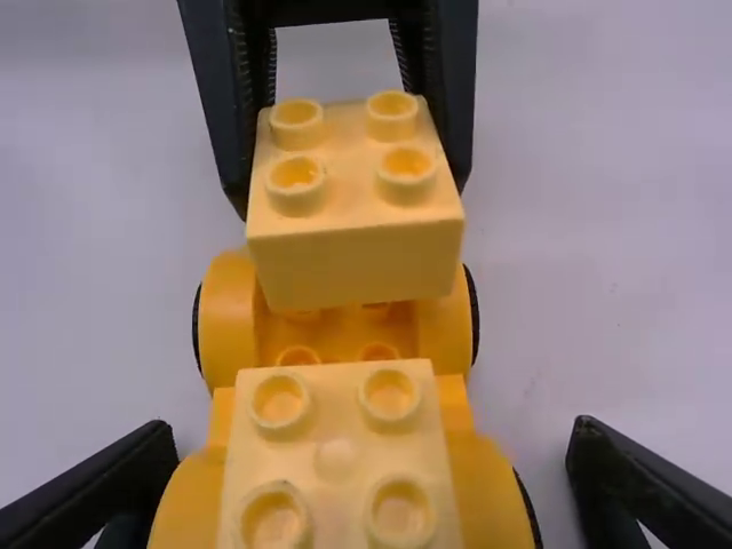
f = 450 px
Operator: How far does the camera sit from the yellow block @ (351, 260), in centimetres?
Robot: Approximately 7.0 cm.
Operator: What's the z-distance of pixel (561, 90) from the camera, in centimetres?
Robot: I'd say 20.4 cm.
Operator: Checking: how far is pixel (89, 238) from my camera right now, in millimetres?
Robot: It's 149 mm away.
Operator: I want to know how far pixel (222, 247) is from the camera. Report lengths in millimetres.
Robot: Around 145 mm.
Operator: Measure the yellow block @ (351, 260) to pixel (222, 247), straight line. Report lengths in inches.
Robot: That's roughly 3.5 in.
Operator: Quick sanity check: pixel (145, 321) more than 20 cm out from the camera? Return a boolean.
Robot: False
